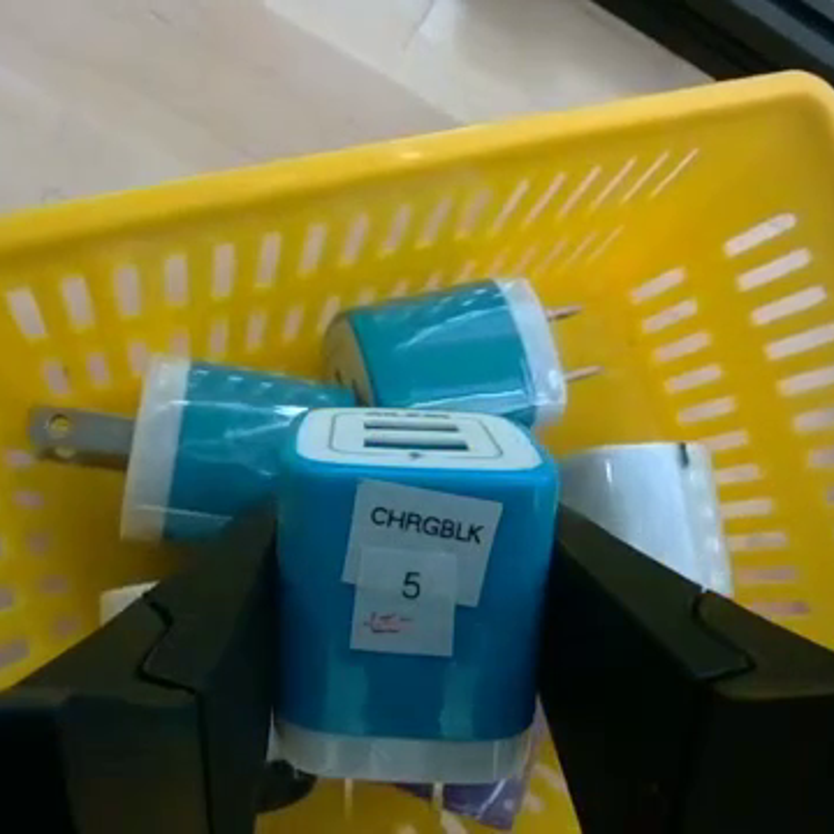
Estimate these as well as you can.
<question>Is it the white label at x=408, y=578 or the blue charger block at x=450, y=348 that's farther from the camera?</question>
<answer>The blue charger block.</answer>
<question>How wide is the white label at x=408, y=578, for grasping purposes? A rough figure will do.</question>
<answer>About 0.01 metres.</answer>
